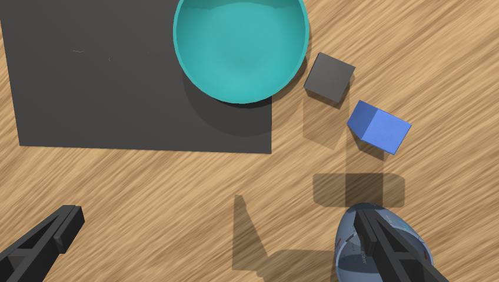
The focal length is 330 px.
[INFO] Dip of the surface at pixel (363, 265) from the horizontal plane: 78 degrees
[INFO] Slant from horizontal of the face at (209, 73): 37 degrees
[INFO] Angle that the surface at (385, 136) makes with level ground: 0 degrees
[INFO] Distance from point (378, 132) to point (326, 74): 6.8 centimetres
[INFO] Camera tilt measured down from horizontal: 75 degrees
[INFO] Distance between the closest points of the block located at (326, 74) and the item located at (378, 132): 2.0 centimetres
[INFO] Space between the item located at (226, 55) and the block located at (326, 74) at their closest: 1.0 centimetres
